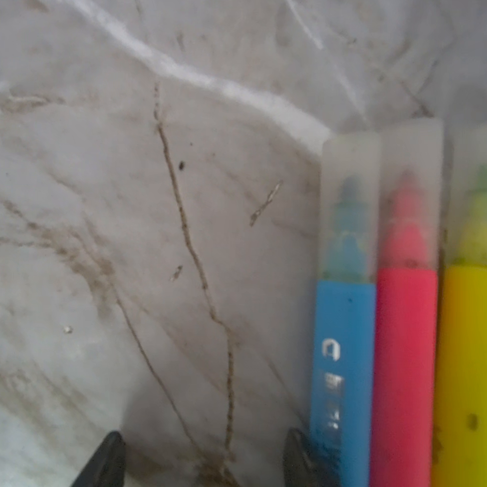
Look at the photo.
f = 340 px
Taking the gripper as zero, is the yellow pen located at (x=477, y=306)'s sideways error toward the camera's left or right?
Right.
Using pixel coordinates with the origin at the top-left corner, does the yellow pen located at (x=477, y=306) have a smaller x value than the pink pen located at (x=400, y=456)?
No.
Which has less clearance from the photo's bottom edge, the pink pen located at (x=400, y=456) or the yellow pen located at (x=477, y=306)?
The pink pen.
